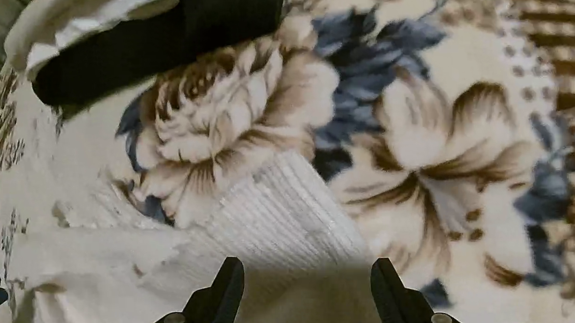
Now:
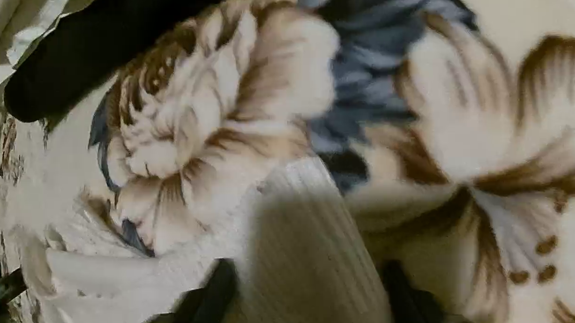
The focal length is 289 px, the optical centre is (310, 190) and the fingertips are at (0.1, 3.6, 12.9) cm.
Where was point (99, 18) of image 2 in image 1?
[149, 29]
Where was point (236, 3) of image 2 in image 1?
[268, 42]
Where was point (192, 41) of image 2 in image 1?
[231, 64]
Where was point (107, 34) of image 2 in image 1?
[157, 44]
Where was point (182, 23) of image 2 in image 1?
[222, 49]
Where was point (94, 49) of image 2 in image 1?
[140, 53]
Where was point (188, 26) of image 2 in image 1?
[227, 53]
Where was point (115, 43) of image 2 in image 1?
[161, 52]
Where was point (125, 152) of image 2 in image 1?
[158, 141]
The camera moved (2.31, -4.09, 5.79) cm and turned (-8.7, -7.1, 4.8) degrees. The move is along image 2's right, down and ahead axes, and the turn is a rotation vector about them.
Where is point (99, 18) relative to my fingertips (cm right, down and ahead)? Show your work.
Match in image 1: (149, 29)
Lens distortion: too large to triangulate
Estimated depth ≈ 13.7 cm
Right of the camera ≈ -15.1 cm
Down from the camera ≈ -12.3 cm
Offset = (right, down, depth) - fingertips = (-15.1, -12.3, 13.7) - (0.1, 3.6, 12.9) = (-15.2, -15.9, 0.8) cm
Between the fingers? no
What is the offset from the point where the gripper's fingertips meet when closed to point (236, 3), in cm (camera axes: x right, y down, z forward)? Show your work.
Match in image 1: (268, 42)
Lens distortion: too large to triangulate
Estimated depth ≈ 14.5 cm
Right of the camera ≈ -4.5 cm
Down from the camera ≈ -11.5 cm
Offset = (right, down, depth) - fingertips = (-4.5, -11.5, 14.5) - (0.1, 3.6, 12.9) = (-4.6, -15.1, 1.6) cm
Between the fingers? no
